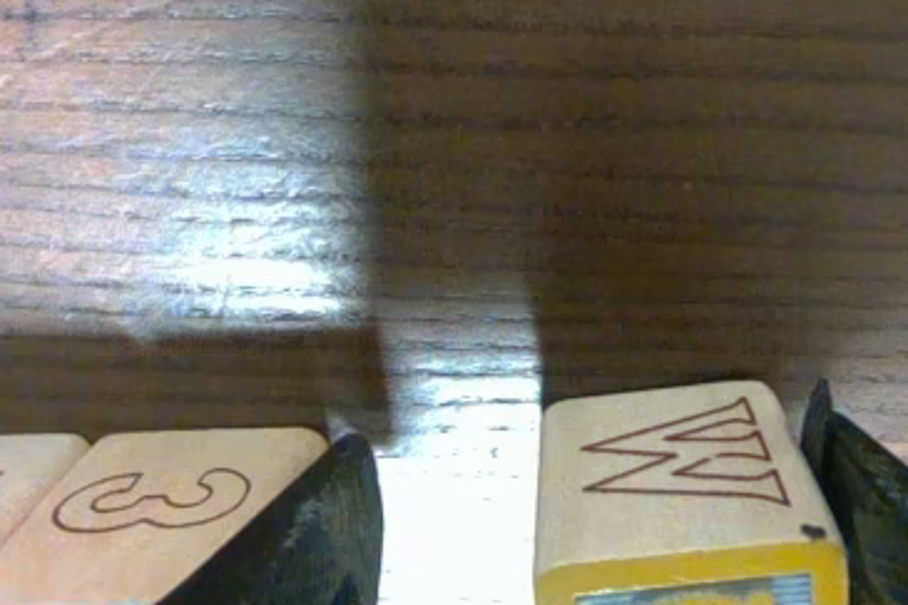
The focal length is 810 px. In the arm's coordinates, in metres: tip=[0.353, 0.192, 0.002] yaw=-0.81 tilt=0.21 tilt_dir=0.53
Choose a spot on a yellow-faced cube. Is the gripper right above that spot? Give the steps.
Yellow-faced cube: pixel (685, 504)
Spot straight below the gripper: (572, 499)
Gap right in the image: about 0.011 m
Gap up in the image: about 0.007 m
Image right, in the arm's axes = (cos(yaw), sin(yaw)) = (cos(-0.81), sin(-0.81)) = (0.689, -0.724)
Image up, in the arm's axes = (-sin(yaw), cos(yaw)) = (0.724, 0.689)
Move = gap right * image right + gap up * image up = 0.011 * (0.689, -0.724) + 0.007 * (0.724, 0.689) = (0.013, -0.003) m
Target = tip + move = (0.353, 0.192) + (0.013, -0.003) = (0.366, 0.189) m
Length of the move = sqrt(0.013^2 + (-0.003)^2) = 0.013 m
Lined up (within 0.02 m)? 0.013 < 0.02, so yes
